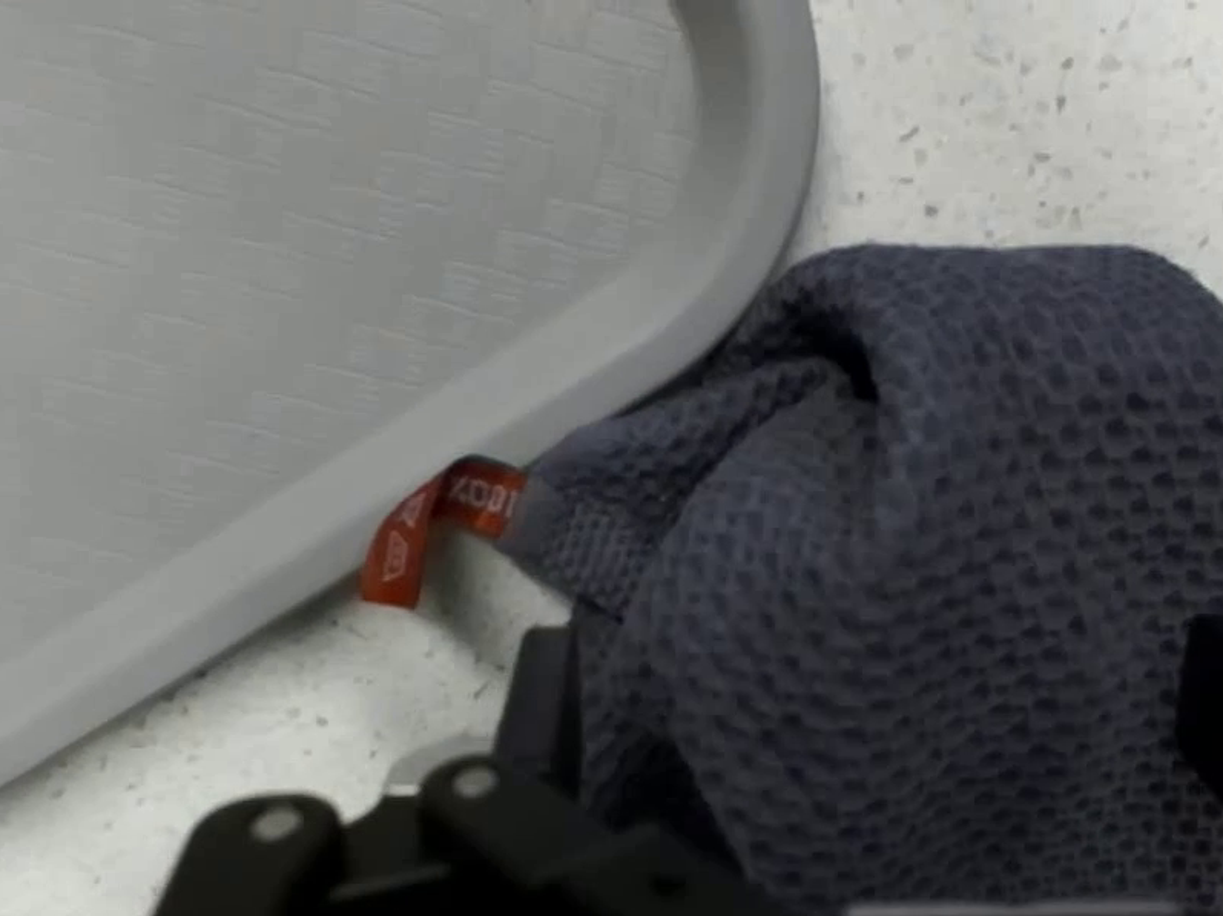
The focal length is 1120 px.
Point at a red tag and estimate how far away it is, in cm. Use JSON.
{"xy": [471, 493], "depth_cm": 21.0}
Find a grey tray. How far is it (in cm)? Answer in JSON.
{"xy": [158, 263], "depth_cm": 21.7}
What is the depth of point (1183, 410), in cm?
16.0
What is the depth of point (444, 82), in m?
0.21
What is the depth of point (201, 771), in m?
0.25
